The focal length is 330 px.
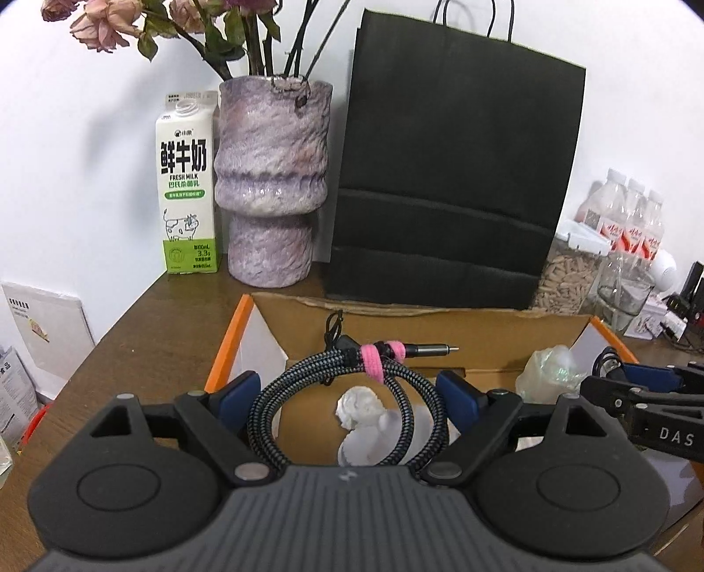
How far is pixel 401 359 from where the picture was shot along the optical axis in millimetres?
165

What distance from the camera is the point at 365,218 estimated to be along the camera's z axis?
1.120 feet

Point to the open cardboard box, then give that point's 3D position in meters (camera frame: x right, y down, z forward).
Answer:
(440, 328), at (0.075, 0.028, 0.264)

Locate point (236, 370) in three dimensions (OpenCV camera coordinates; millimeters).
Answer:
(-67, 46, 186)

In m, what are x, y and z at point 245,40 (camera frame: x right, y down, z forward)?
(-0.102, -0.249, 0.239)

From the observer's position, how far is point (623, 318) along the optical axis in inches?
14.03

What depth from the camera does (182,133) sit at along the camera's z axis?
0.311m

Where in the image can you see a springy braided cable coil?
[406,414]

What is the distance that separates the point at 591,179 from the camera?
0.396m

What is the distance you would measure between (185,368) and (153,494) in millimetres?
245

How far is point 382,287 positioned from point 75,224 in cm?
60.5

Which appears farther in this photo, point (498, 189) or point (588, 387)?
point (498, 189)

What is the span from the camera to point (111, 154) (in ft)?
1.347

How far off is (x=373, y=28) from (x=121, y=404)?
1.157ft

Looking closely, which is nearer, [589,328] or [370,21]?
[370,21]

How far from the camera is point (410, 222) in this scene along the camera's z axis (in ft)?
1.122

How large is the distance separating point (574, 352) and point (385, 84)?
33.4 centimetres

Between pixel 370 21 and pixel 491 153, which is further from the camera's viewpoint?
pixel 491 153

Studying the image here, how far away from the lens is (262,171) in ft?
0.995
